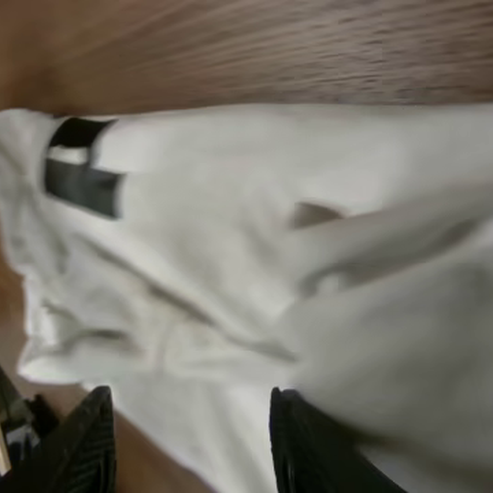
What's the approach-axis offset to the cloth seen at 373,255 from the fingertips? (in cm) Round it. Around 4 cm to go.
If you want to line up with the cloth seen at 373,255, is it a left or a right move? Right, judging by the image.
